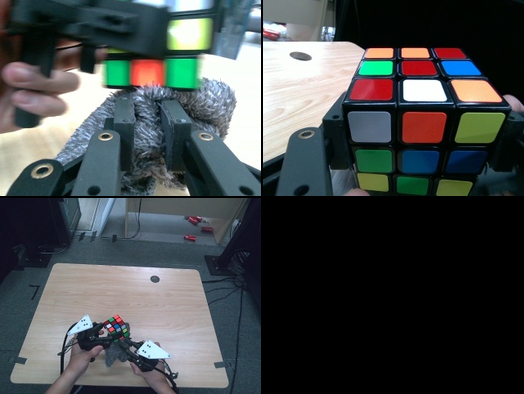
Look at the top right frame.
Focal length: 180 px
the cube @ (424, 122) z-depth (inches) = 3
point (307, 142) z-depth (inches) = 3
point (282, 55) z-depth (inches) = 16
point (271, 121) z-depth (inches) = 10
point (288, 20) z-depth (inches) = 61
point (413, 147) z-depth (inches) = 3
